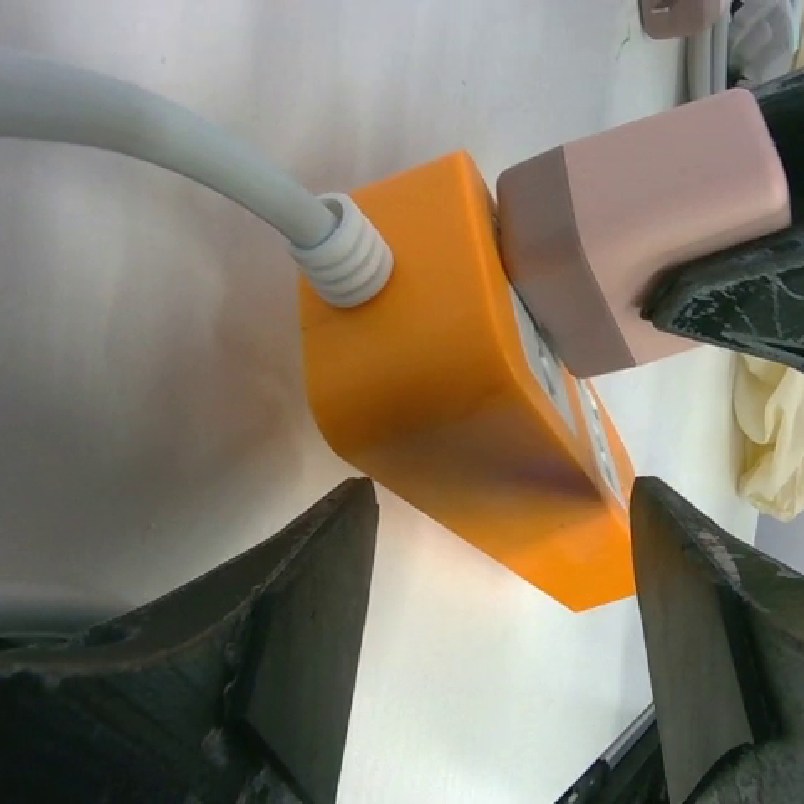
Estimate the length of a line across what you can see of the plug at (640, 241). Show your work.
Physical span: about 4.4 cm
Edge pixels: (515, 284), (788, 192)
Apparent span = sqrt((788 - 515)^2 + (284 - 192)^2) = 288 px
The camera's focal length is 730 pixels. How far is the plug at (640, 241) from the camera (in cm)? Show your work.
Distance from the camera = focal length * physical span / apparent span = 730 * 4.4 / 288 = 11.2 cm
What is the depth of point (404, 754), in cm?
20.5
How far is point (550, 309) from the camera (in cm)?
12.4
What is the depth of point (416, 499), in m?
0.13
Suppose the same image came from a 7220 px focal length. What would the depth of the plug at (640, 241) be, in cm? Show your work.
Distance from the camera = focal length * physical span / apparent span = 7220 * 4.4 / 288 = 110.3 cm
